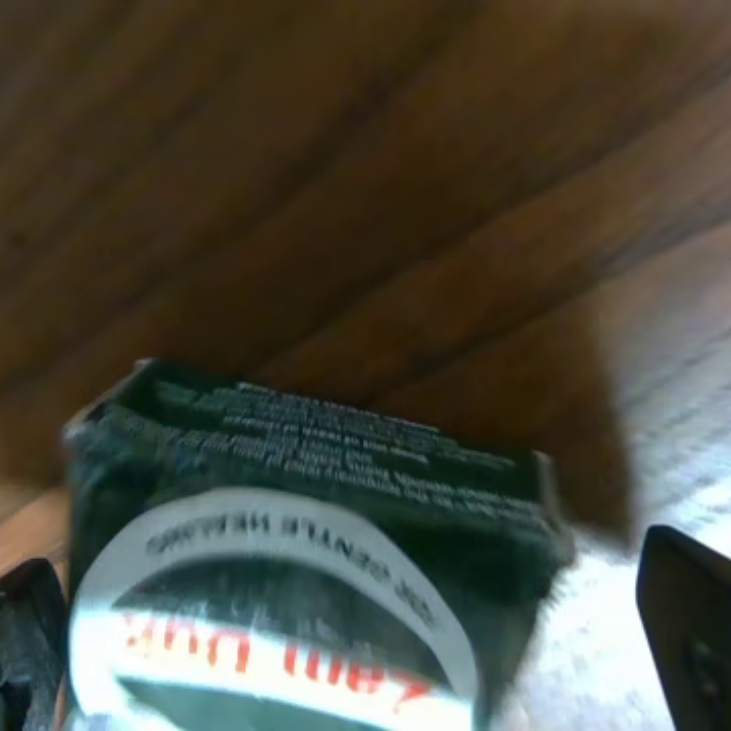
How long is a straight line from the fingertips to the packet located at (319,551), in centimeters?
2.1 centimeters

